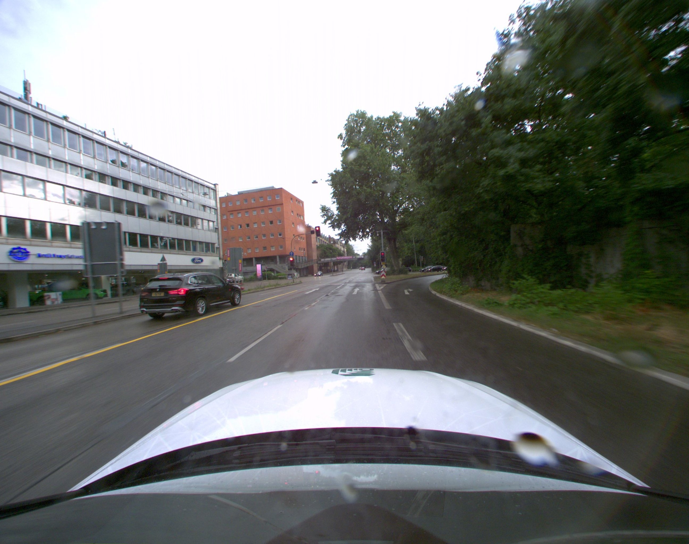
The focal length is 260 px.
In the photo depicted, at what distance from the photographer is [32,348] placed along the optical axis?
598 cm

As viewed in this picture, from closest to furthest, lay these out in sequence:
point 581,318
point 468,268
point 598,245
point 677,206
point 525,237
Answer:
point 581,318 → point 677,206 → point 598,245 → point 525,237 → point 468,268

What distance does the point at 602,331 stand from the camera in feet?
16.0

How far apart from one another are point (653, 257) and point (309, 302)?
38.0 feet

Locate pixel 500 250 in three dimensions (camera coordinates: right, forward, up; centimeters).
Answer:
(858, 1464, 114)

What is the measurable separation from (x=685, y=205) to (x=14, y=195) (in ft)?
124

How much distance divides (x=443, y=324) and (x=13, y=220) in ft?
115

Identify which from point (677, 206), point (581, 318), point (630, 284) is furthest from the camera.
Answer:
point (630, 284)

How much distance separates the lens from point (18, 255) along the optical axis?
791 inches

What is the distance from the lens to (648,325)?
15.6 feet

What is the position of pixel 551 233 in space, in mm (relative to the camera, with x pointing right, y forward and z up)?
(7848, 9983, 1397)

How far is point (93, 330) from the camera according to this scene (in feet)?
25.7

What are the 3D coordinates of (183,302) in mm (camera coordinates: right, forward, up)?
(-5646, 8766, -1093)

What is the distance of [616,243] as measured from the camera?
8.78 meters

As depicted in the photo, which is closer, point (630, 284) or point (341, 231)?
point (630, 284)

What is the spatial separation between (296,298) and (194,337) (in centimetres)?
835

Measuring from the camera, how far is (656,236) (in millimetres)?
6796

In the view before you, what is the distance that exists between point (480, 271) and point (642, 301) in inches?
376

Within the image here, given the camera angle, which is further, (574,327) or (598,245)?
(598,245)

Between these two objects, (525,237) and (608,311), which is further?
(525,237)

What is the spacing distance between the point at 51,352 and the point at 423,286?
21845mm

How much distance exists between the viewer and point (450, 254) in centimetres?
1730

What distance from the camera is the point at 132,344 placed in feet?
19.2
